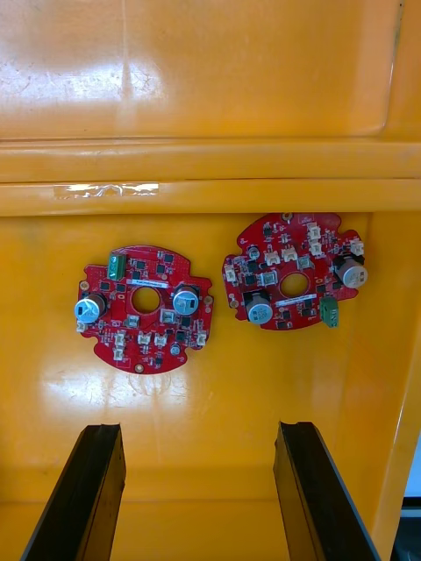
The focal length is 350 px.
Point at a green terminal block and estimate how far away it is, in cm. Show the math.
Location: (329, 310)
Endpoints: (329, 297), (329, 326)
Apparent size = 326 - 297 = 29 px
Physical size ≈ 2.0 cm
Depth = focal length × physical size / apparent size = 350 × 2.0 / 29 = 24.1 cm
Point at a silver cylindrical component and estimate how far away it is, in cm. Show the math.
Location: (184, 301)
Endpoints: (185, 286), (185, 315)
Apparent size = 315 - 286 = 29 px
Physical size ≈ 2.0 cm
Depth = focal length × physical size / apparent size = 350 × 2.0 / 29 = 24.1 cm
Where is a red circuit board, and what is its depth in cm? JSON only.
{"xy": [140, 266], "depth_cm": 23.1}
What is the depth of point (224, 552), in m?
0.280
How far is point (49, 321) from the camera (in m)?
0.248
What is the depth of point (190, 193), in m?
0.157
